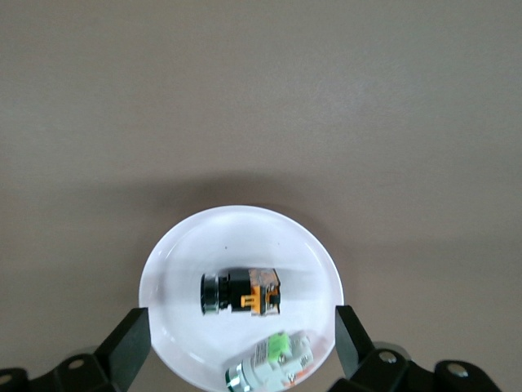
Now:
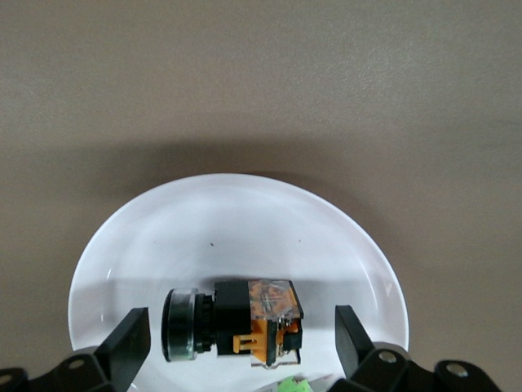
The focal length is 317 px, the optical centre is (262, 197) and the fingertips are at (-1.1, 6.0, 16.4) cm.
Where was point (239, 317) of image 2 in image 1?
[244, 286]
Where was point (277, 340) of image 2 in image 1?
[266, 299]
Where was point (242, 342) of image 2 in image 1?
[246, 300]
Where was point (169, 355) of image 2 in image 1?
[205, 310]
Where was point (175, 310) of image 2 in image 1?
[207, 284]
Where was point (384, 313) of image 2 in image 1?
[331, 287]
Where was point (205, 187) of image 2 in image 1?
[222, 213]
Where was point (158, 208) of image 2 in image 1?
[193, 227]
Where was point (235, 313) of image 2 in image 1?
[241, 284]
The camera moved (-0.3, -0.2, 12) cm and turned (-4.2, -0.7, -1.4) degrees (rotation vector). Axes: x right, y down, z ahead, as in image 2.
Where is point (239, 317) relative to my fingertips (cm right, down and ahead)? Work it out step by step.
Match in image 1: (244, 286)
Lens distortion: small
Corrected for the turn = (244, 286) rotated by (4.2, 0.7, 1.4) degrees = (246, 261)
Disparity in y = 261 - 317 = -56 px
Pixels from centre = 261 - 197 = 64 px
Depth = (focal length * move down - pixels from centre * move ahead) / disparity = (317 * (-0.2) - 64 * 12) / (-56) = (-63.4 - 768) / (-56) = -831.4 / (-56) = 14.8 cm
Right of the camera = (x - centre x) * depth / focal length = (239 - 262) * 14.8 / 317 = -1.1 cm
Down from the camera = (y - centre y) * depth / focal length = (317 - 197) * 14.8 / 317 = 5.6 cm
From the fingertips = (right, down, depth) - fingertips = (-1.1, 5.6, 14.8) - (-1.1, 6.0, 16.4) = (0.0, -0.4, -1.6) cm
Is that point where the fingertips would close? yes
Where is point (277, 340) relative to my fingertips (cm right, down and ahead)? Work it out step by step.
Match in image 1: (266, 299)
Lens distortion: small
Corrected for the turn = (266, 299) rotated by (4.2, 0.7, 1.4) degrees = (268, 274)
Disparity in y = 274 - 340 = -66 px
Pixels from centre = 274 - 197 = 77 px
Depth = (focal length * move down - pixels from centre * move ahead) / disparity = (317 * (-0.2) - 77 * 12) / (-66) = (-63.4 - 924) / (-66) = -987.4 / (-66) = 15.0 cm
Right of the camera = (x - centre x) * depth / focal length = (277 - 262) * 15.0 / 317 = 0.7 cm
Down from the camera = (y - centre y) * depth / focal length = (340 - 197) * 15.0 / 317 = 6.8 cm
From the fingertips = (right, down, depth) - fingertips = (0.7, 6.8, 15.0) - (-1.1, 6.0, 16.4) = (1.8, 0.8, -1.4) cm
Is that point where the fingertips would close? yes
